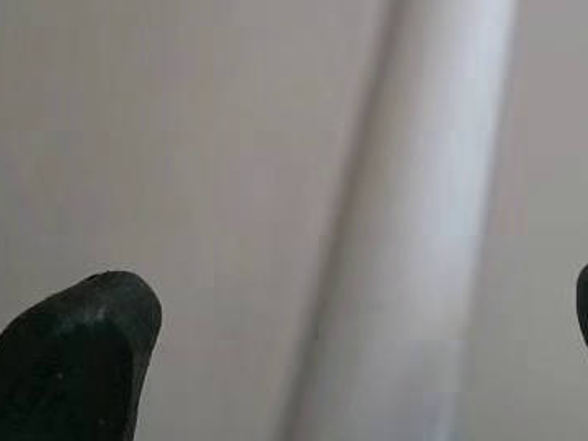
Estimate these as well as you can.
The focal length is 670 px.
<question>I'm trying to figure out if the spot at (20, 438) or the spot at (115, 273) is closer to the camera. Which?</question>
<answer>That's the spot at (20, 438).</answer>
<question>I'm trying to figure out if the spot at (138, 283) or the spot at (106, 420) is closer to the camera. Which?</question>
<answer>That's the spot at (106, 420).</answer>
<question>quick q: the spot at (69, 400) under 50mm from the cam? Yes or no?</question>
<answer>No.</answer>
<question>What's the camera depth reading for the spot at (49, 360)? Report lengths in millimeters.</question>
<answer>Its depth is about 70mm.</answer>
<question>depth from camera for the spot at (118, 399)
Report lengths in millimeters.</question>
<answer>It's 81mm away.</answer>
